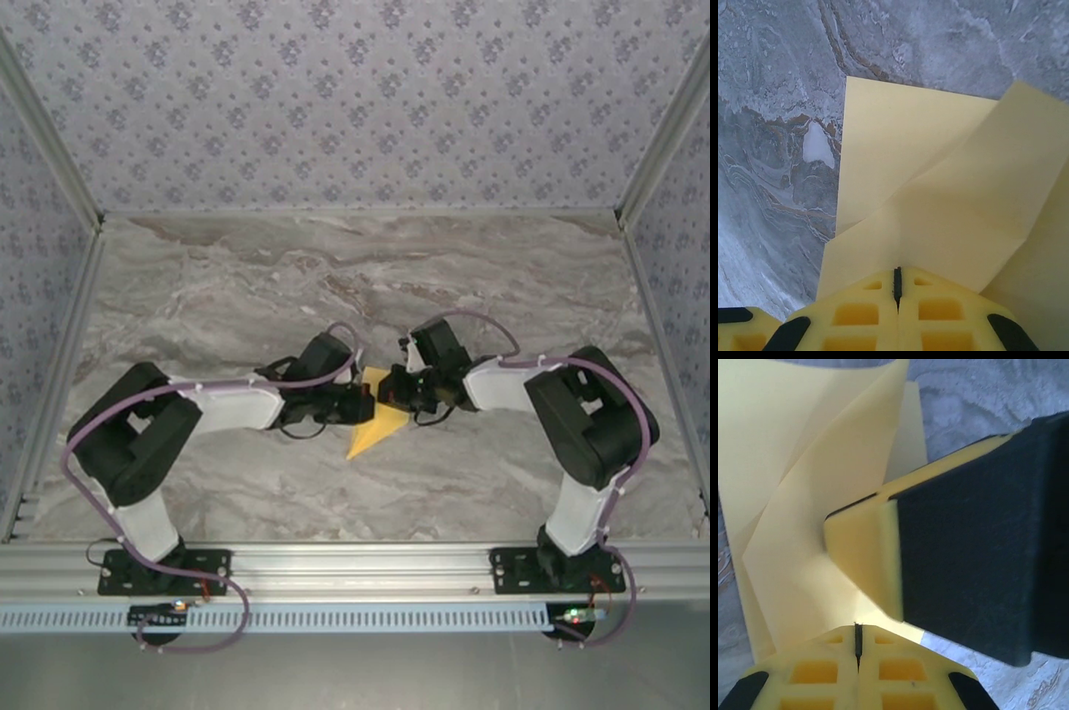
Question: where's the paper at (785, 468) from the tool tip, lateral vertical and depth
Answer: Left 2.6 centimeters; up 4.9 centimeters; forward 3.1 centimeters.

